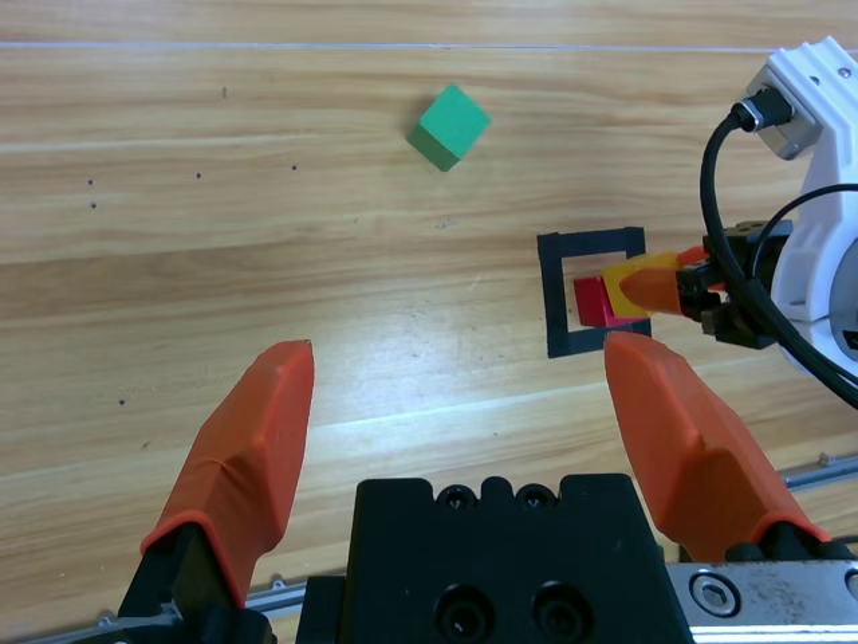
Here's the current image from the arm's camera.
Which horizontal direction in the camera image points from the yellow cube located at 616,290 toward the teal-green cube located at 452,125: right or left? left
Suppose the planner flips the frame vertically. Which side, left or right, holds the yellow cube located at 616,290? right
